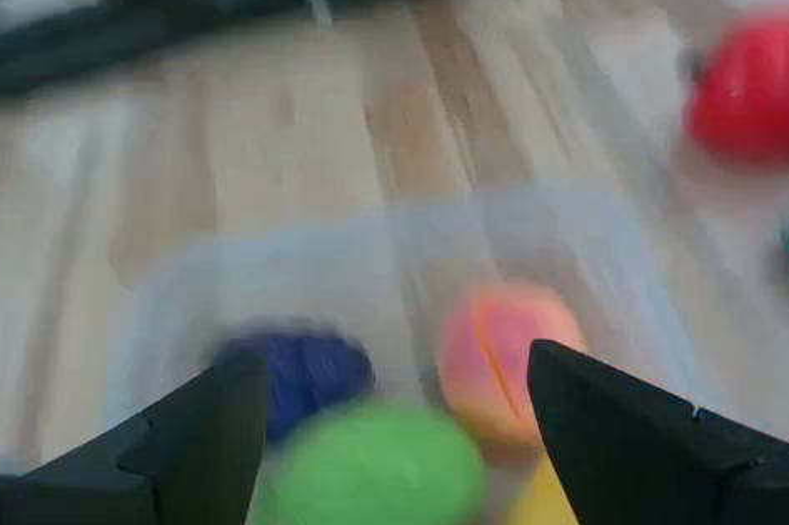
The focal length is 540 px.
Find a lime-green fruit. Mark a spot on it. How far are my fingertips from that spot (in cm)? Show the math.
Where the fingertips would meet: at (401, 360), depth: about 10.9 cm
Lime-green fruit: at (377, 484), depth: about 15.5 cm
Forward = object depth - fingertip depth = 15.5 - 10.9 = 4.6 cm
Right of the fingertips: about -0.2 cm
Down from the fingertips: about 4.3 cm
Distance = sqrt(forward^2 + right^2 + down^2) = sqrt(4.6^2 + (-0.2)^2 + 4.3^2) = 6.3 cm
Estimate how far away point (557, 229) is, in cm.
24.5
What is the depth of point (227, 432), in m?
0.079
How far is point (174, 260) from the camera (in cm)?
28.9
